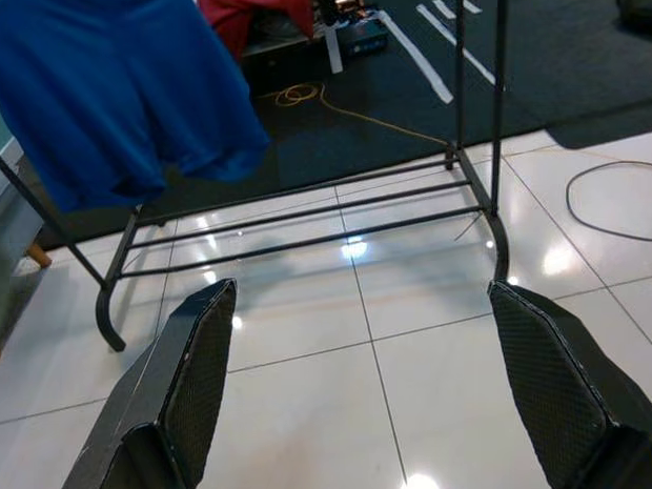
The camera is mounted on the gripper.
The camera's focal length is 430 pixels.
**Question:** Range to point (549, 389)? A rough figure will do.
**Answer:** It's 8 cm away.

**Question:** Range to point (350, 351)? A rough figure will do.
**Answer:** It's 93 cm away.

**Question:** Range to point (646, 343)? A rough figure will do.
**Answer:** It's 82 cm away.

